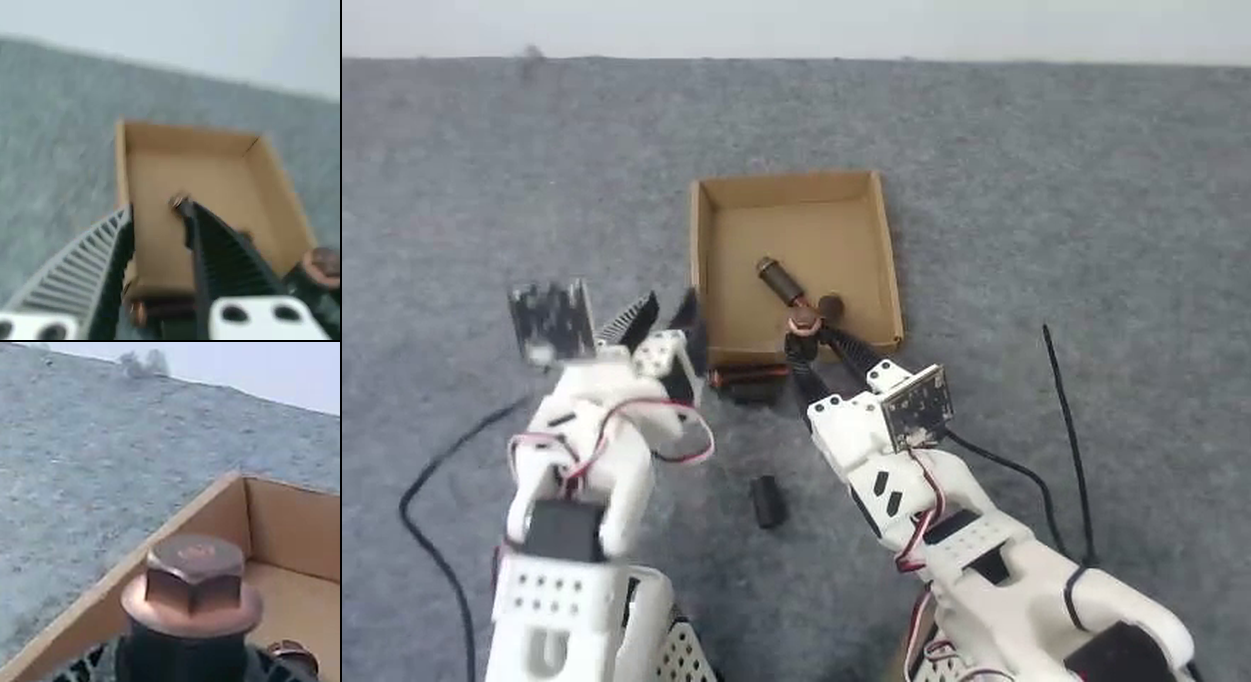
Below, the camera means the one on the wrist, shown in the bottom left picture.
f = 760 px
In camera coordinates, point x=239, y=403 has a depth of 47.7 centimeters.
Point x=10, y=669 appears at a camera distance of 20.7 centimeters.
Point x=324, y=666 lies at a distance from point x=283, y=582 of about 4.8 centimeters.
The camera is separated from point x=324, y=666 by 26.1 centimeters.
